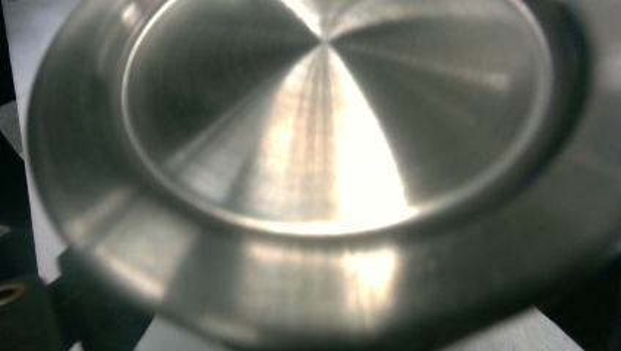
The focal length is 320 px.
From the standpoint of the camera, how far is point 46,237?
137mm

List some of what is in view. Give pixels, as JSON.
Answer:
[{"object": "metal lid", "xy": [322, 168]}]

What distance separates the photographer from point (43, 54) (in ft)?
0.748

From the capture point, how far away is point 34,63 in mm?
225

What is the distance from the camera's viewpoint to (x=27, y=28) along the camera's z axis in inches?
9.76
